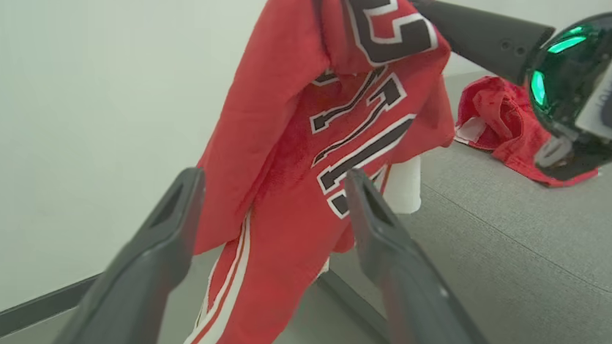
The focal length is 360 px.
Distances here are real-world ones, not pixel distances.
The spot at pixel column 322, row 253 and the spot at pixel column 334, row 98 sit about 8.1 cm from each other.
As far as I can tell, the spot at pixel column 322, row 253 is 18.8 cm from the camera.
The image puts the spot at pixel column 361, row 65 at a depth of 15.7 cm.
